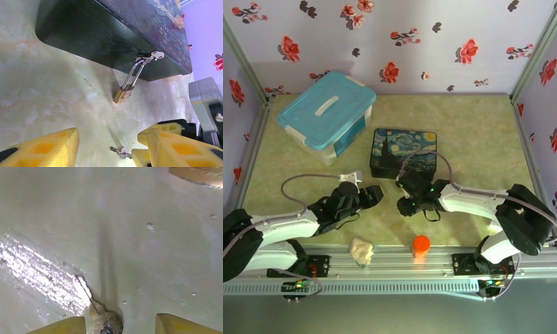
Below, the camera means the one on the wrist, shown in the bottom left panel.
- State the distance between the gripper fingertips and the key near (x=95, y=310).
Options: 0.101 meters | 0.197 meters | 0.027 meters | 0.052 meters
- 0.027 meters
